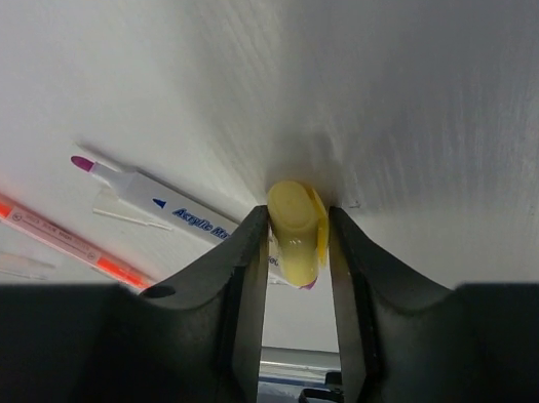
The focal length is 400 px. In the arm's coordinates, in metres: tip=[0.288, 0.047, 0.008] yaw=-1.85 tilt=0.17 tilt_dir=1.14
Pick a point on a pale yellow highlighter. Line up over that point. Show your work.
Pale yellow highlighter: at (297, 212)
Going straight down, the gripper lands at: (298, 213)
Offset right in the picture ≈ 0.001 m
Offset up in the picture ≈ 0.013 m
Picture right, in the arm's axes = (cos(yaw), sin(yaw)) = (cos(-1.85), sin(-1.85)) = (-0.276, -0.961)
Picture up, in the arm's axes = (-sin(yaw), cos(yaw)) = (0.961, -0.276)
Move = offset right × picture right + offset up × picture up = 0.001 × (-0.276, -0.961) + 0.013 × (0.961, -0.276) = (0.012, -0.005) m
Target = tip + move = (0.288, 0.047) + (0.012, -0.005) = (0.300, 0.042) m
Distance to move = √(0.012² + (-0.005)²) = 0.013 m
Lined up already (within 0.02 m)? 0.013 < 0.02, so yes
